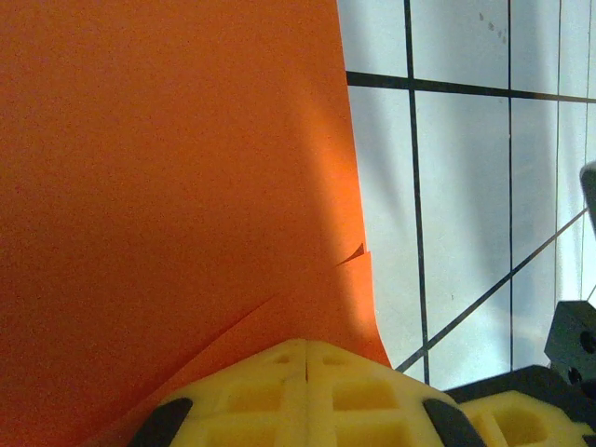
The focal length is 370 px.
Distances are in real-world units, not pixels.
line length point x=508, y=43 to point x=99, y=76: 20.2 cm
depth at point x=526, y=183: 22.2 cm
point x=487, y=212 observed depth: 18.2 cm
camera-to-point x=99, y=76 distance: 6.1 cm
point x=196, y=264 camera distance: 7.6 cm
